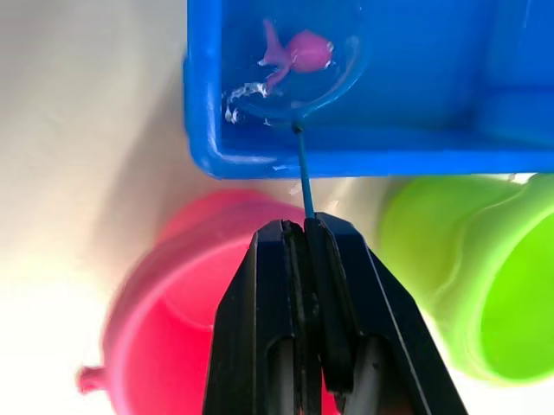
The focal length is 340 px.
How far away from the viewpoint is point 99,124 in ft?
0.550

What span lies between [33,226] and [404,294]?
186 millimetres

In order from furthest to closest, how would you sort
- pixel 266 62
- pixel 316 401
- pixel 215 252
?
1. pixel 266 62
2. pixel 215 252
3. pixel 316 401

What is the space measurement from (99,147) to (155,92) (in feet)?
0.130

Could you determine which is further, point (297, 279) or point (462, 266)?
point (462, 266)

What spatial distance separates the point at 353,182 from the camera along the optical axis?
0.206 metres

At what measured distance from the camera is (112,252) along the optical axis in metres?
0.188

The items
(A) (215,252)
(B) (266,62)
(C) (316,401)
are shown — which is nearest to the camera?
(C) (316,401)

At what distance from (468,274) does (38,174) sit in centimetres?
21.1

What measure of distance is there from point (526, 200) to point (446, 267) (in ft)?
0.150

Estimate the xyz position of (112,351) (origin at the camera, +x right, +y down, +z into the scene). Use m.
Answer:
(-0.057, 0.051, 0.116)

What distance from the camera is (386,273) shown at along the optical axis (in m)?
0.065

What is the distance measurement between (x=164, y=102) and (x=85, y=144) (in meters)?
0.045

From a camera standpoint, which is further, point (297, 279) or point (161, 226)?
point (161, 226)

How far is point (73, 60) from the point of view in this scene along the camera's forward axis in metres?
0.157

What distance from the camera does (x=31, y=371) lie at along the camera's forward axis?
7.69 inches

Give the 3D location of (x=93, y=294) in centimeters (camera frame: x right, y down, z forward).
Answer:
(-10.5, 5.1, 19.2)

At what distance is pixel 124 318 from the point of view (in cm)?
11.3

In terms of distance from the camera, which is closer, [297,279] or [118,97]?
[297,279]

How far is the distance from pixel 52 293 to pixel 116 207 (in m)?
0.061

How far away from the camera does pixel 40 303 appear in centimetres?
18.6

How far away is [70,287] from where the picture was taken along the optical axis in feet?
0.615

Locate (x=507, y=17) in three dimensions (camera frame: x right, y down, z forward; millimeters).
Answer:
(139, -113, 201)
